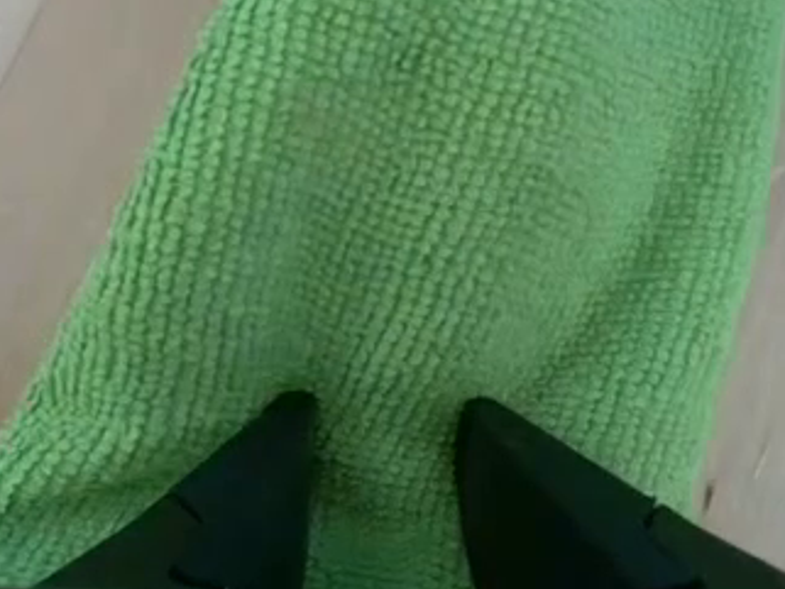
- gripper centering move for the green towel at (438, 221): 0.2 inches right / 1.2 inches up
- the green towel at (438, 221) range from camera: 3.9 inches
